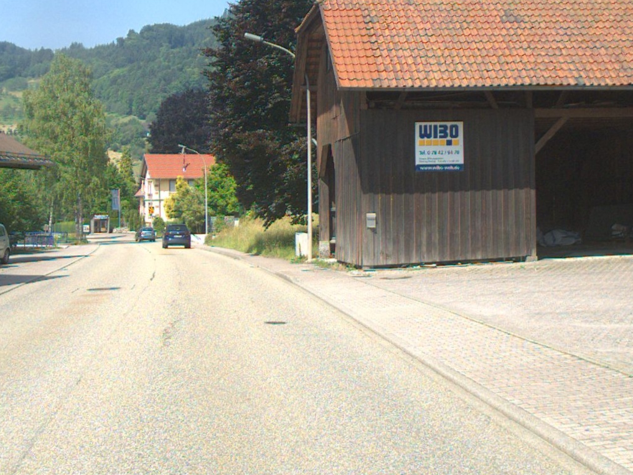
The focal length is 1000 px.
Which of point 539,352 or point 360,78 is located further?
point 360,78

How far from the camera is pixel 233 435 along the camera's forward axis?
724 cm

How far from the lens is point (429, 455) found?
6.78 m

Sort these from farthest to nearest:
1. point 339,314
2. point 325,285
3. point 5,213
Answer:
point 5,213 > point 325,285 > point 339,314

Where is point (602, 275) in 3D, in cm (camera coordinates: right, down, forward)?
(618, 78, 2241)

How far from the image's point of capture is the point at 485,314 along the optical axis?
15.6m

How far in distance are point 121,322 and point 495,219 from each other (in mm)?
14759

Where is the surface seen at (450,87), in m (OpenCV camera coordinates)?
(3.35, -3.60, 25.56)

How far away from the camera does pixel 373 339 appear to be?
13.5 m

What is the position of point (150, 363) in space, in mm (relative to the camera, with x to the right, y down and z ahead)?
(-1774, 1294, 10707)

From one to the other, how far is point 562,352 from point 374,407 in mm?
3356

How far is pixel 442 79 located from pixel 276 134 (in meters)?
16.7

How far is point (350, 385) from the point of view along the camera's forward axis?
377 inches

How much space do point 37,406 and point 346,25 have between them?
20.7 m

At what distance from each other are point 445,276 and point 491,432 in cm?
1675

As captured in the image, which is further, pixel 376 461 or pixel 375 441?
pixel 375 441

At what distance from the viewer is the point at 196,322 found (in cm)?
1523

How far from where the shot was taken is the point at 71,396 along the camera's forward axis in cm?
861

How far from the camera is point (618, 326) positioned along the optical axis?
13753 mm

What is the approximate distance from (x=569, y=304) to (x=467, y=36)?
12.6 m

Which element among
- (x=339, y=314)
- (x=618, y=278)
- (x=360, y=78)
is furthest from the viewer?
(x=360, y=78)

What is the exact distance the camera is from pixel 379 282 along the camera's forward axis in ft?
76.7

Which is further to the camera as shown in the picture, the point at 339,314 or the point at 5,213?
the point at 5,213
